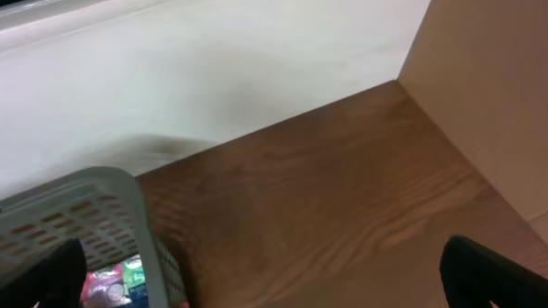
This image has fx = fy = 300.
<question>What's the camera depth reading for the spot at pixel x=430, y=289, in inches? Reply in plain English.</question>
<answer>It's 20.4 in away.</answer>
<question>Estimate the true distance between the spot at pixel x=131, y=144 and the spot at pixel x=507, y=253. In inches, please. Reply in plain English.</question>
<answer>Just about 28.7 in.</answer>
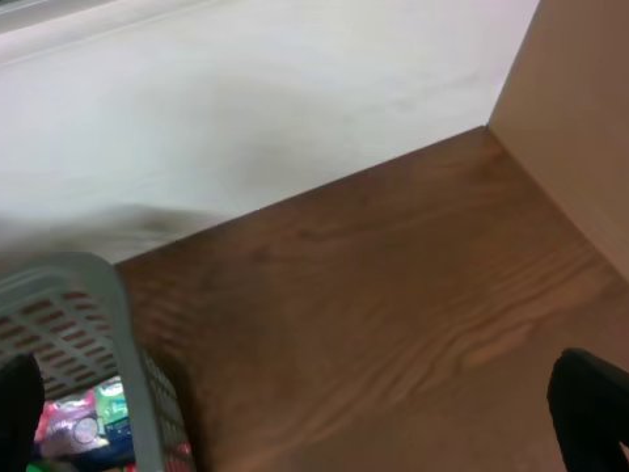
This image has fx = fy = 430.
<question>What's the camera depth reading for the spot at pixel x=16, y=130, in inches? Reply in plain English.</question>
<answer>It's 16.6 in away.</answer>
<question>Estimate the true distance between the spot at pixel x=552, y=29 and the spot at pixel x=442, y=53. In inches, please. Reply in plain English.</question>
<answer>Just about 5.4 in.</answer>
